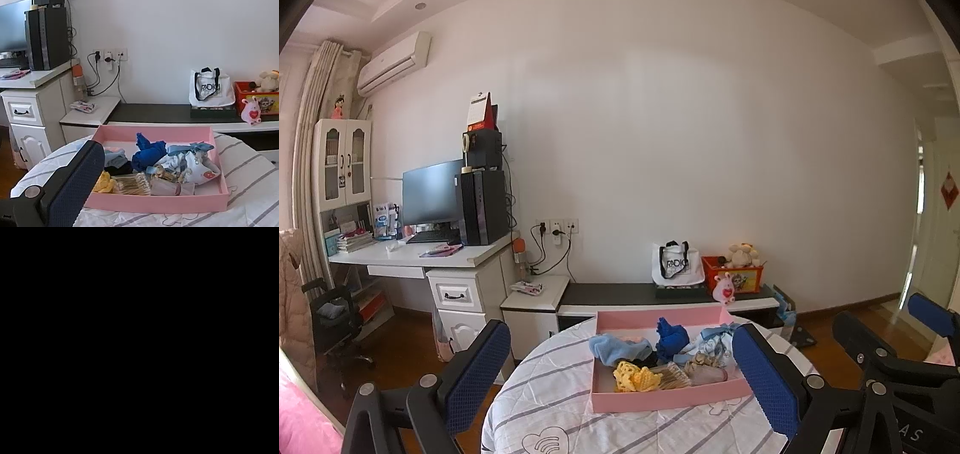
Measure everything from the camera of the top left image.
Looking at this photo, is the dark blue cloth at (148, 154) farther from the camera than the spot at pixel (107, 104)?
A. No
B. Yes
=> A.
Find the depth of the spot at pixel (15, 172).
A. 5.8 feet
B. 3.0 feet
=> A.
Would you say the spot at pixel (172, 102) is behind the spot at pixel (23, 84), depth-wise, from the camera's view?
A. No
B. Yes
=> B.
